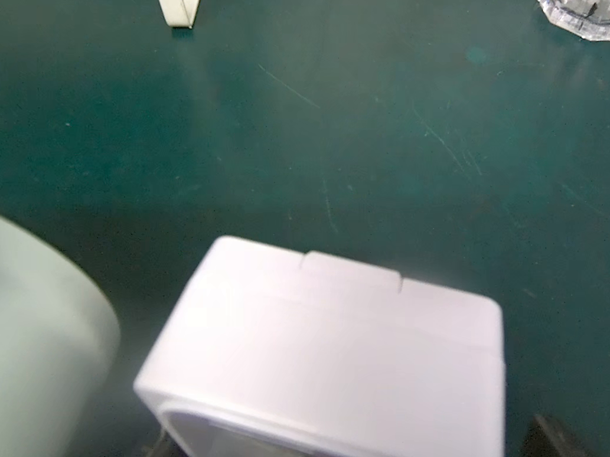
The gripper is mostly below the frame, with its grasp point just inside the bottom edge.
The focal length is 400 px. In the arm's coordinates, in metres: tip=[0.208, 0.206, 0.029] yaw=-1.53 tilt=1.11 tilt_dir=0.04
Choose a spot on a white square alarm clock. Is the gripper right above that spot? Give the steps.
White square alarm clock: at (321, 378)
Going straight down, the gripper lands at: (355, 444)
Offset right in the image ~ -0.007 m
Offset up in the image ~ 0.004 m
Image right, in the arm's axes = (cos(yaw), sin(yaw)) = (cos(-1.53), sin(-1.53)) = (0.041, -0.999)
Image up, in the arm's axes = (-sin(yaw), cos(yaw)) = (0.999, 0.041)
Move = offset right * image right + offset up * image up = -0.007 * (0.041, -0.999) + 0.004 * (0.999, 0.041) = (0.004, 0.007) m
Target = tip + move = (0.208, 0.206) + (0.004, 0.007) = (0.212, 0.213) m
Length of the move = sqrt(0.004**2 + 0.007**2) = 0.008 m
Lined up (within 0.02 m)? 0.008 < 0.02, so yes
